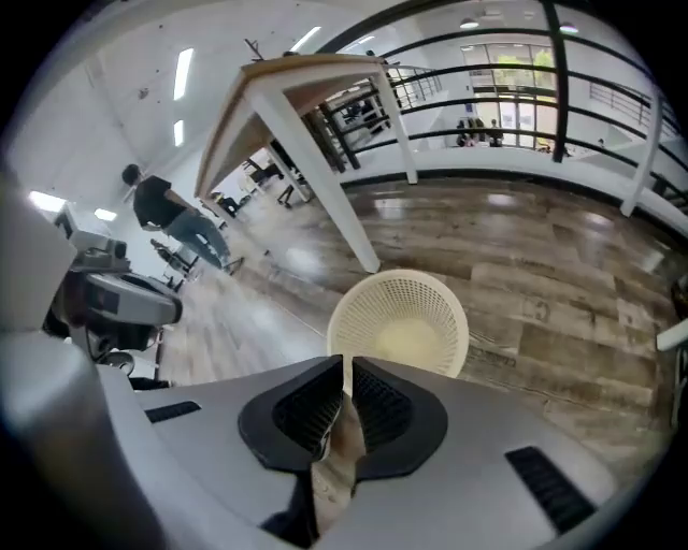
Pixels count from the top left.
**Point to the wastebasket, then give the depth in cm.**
<400, 319>, 44.3 cm

